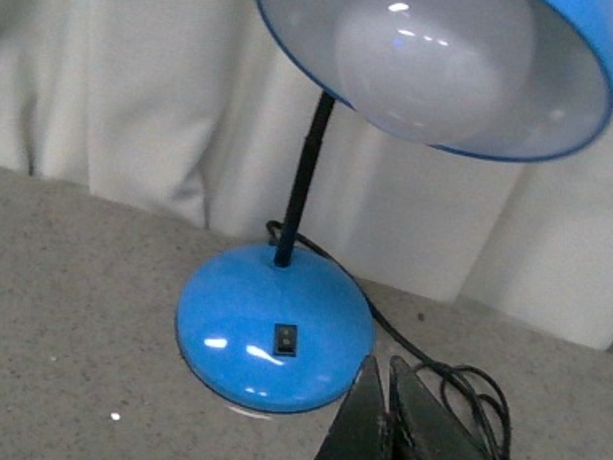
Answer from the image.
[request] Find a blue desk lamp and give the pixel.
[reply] (277, 328)
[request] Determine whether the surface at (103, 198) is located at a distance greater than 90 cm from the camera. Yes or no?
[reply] no
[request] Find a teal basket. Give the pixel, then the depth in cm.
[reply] There isn't a teal basket in this view.
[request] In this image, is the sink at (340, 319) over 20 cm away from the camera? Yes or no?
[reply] I can't answer that: there isn't a sink in the photo.
